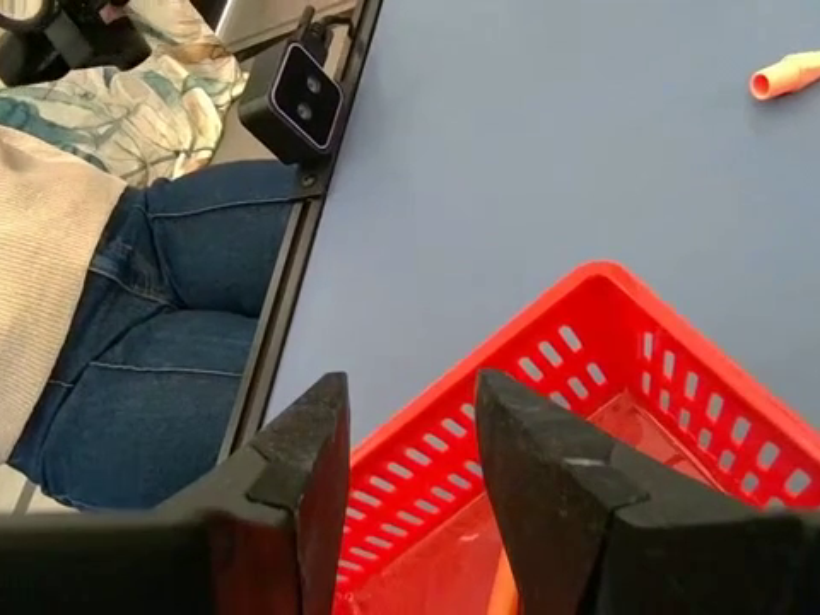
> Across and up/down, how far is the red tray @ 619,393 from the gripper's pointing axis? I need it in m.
right by 0.073m, down by 0.033m
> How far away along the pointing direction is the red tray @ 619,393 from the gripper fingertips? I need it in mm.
roughly 61mm
